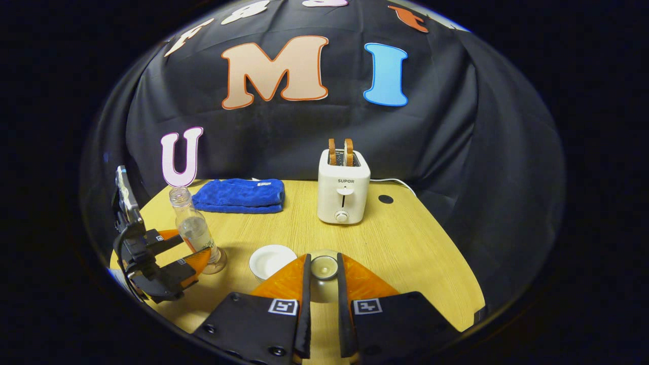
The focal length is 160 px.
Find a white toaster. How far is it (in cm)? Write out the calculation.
Pixel: (343, 180)
Opposite edges: (318, 186), (368, 188)
Size in the image = √((368 - 318)² + (188 - 186)²) = 50 px
Physical size ≈ 11.8 cm
Depth = focal length · physical size / size in the image = 160 · 11.8 / 50 = 37.8 cm
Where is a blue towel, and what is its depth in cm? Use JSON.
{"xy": [235, 195], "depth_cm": 47.8}
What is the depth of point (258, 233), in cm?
38.6
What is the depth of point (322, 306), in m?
0.202
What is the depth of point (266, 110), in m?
0.503
